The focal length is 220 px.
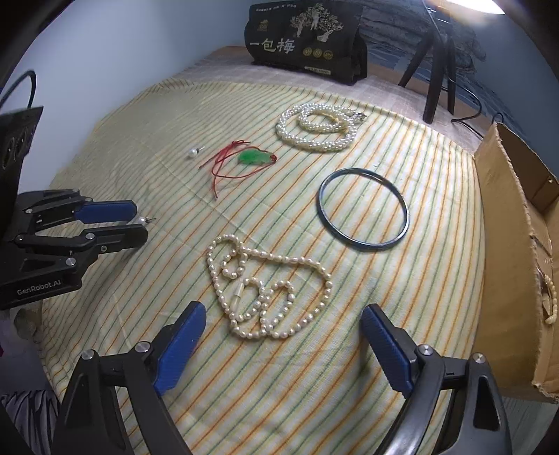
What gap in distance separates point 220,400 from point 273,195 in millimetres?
141

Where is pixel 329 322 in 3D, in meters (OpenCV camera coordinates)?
(0.027, 0.044, 0.112)

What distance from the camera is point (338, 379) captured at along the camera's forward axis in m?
0.097

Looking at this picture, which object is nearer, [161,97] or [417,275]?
[417,275]

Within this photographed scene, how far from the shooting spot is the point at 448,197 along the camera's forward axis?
5.65 inches

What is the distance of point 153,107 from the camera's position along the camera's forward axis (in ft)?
0.862

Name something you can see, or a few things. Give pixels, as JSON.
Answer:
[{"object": "loose pearl necklace", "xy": [265, 289]}]

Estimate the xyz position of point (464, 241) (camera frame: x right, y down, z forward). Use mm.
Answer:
(145, -2, 124)

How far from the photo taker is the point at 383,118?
196mm

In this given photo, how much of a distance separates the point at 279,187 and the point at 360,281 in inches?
3.49

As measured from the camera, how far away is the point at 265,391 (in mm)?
97

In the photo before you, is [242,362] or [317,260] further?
[317,260]

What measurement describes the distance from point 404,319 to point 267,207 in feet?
0.383

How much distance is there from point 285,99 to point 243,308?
0.794 ft

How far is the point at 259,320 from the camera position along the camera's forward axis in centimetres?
11.6

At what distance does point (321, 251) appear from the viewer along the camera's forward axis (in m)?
0.131

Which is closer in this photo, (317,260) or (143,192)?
(317,260)

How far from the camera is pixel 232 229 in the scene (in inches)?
5.66
